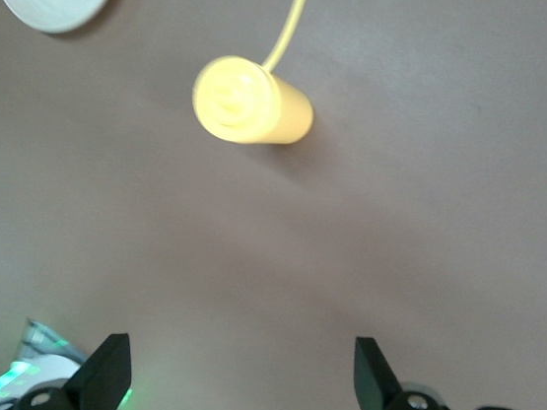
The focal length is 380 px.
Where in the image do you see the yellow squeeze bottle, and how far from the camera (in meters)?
[249, 102], 0.274 meters

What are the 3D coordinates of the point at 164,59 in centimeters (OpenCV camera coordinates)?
(-13.5, -18.0, 47.0)

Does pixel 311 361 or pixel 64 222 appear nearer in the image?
pixel 311 361

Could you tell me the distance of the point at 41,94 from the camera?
0.532 metres

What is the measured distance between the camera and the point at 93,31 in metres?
0.492

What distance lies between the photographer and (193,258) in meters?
0.502

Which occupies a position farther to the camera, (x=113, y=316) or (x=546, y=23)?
(x=113, y=316)

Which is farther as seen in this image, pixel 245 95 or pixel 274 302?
pixel 274 302

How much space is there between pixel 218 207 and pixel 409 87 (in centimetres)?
26.0

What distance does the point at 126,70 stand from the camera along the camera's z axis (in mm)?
487

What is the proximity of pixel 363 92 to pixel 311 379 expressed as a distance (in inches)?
13.88

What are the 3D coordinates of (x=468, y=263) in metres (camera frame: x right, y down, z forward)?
(0.209, 0.063, 0.406)

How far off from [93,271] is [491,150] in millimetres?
535

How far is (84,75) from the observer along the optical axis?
1.662ft

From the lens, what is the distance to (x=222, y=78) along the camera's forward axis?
0.281 metres

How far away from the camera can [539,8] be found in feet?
1.163

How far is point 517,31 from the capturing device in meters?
0.362

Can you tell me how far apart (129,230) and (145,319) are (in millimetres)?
131
